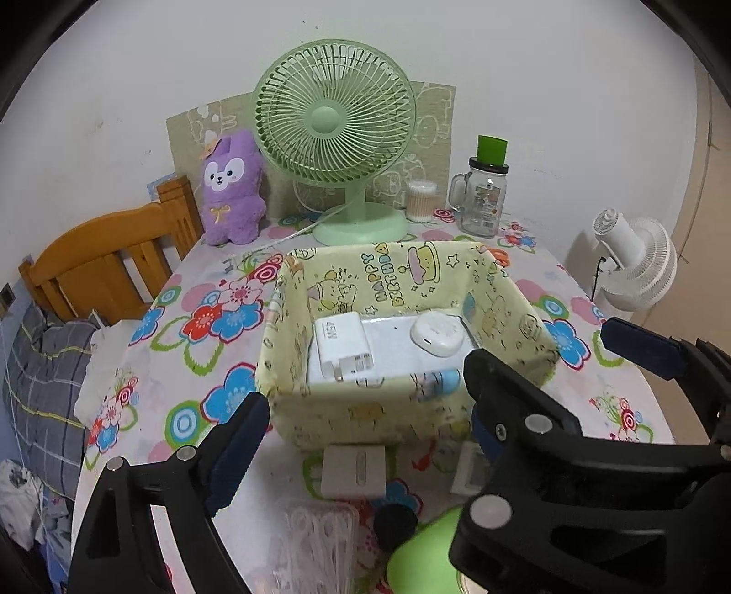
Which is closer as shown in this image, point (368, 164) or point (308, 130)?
point (308, 130)

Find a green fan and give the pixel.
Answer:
[334, 137]

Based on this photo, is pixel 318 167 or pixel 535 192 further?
pixel 535 192

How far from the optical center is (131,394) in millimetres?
238

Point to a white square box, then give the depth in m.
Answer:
(354, 471), 0.177 m

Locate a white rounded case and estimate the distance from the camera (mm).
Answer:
(437, 336), 267 mm

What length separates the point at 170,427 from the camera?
0.709 feet

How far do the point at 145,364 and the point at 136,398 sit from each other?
53mm

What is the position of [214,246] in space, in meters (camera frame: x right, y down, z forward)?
(-0.306, -0.146, 0.484)

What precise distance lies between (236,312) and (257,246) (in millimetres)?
177

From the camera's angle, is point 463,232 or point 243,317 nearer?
point 243,317

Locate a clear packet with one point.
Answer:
(320, 539)

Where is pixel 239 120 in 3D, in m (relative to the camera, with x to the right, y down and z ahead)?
(-0.253, -0.388, 0.404)

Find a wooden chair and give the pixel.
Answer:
[105,261]

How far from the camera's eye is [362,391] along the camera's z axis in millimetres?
144

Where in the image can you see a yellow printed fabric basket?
(398,411)

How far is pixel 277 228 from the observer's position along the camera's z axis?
0.52 meters

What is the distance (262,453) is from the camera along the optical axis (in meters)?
0.21

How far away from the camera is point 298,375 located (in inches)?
8.35

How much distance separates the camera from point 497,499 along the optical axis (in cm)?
4.2

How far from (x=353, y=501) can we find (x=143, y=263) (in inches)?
28.79

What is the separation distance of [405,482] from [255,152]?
0.54m

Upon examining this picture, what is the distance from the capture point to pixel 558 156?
487 mm
